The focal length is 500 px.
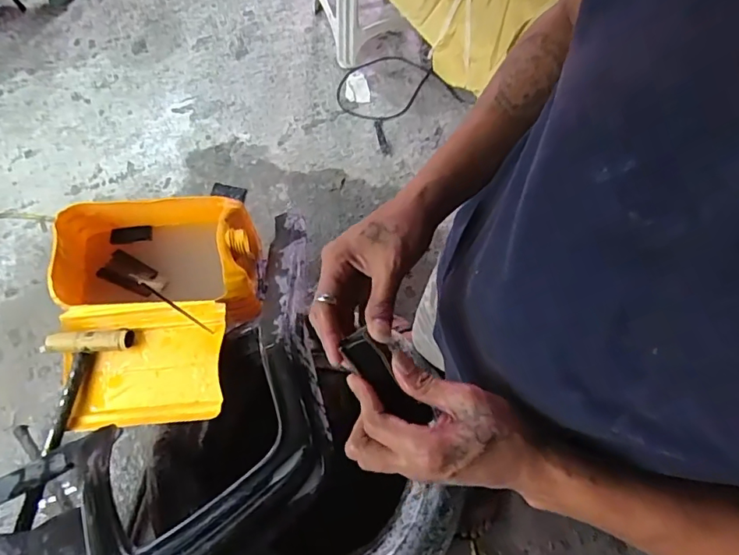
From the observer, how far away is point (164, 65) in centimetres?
191.4

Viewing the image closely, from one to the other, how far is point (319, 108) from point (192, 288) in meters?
0.924

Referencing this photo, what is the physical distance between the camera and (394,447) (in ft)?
1.144

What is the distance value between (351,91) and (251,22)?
0.520m

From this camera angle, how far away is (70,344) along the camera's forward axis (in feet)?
3.194

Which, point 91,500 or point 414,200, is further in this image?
point 91,500

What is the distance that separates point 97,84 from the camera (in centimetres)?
190.9

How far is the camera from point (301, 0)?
195.2 cm

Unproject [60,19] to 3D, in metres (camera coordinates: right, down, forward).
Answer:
(-1.245, -1.041, 2.028)

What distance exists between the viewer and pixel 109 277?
114.4cm

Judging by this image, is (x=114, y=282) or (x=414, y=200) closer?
(x=414, y=200)

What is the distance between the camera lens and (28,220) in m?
1.692

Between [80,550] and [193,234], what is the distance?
0.666 metres

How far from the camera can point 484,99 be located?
0.444m

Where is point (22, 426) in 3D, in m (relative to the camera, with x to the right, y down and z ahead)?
(-0.939, 0.405, 1.365)

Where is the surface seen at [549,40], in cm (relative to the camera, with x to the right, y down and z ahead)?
(15.4, -20.2, 43.0)

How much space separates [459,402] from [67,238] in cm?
102.3

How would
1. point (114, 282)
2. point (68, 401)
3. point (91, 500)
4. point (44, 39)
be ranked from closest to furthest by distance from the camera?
point (91, 500), point (68, 401), point (114, 282), point (44, 39)

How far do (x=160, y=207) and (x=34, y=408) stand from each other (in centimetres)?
80.3

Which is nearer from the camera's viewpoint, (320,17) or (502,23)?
(502,23)

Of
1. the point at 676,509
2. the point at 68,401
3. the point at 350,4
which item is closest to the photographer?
the point at 676,509

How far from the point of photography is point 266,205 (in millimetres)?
1700

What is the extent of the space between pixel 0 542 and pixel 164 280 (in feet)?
1.839
